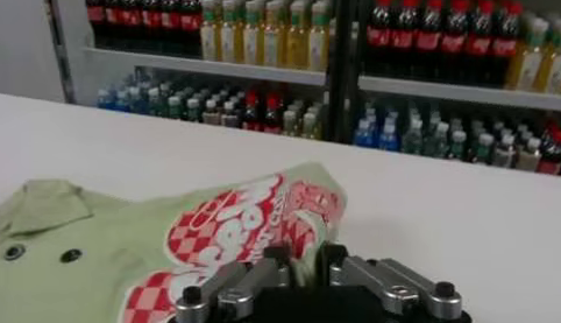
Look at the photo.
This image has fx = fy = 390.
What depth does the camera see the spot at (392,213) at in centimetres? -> 39.6 centimetres.
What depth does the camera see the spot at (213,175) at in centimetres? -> 45.5 centimetres.
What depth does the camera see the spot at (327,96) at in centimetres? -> 116.5 centimetres.
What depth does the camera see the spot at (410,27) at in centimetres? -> 113.3 centimetres.
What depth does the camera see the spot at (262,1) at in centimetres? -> 127.0 centimetres.
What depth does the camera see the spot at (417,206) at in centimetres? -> 40.9 centimetres.
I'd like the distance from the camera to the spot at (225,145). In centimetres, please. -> 52.8 centimetres.
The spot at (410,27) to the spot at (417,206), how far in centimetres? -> 88.3 centimetres.
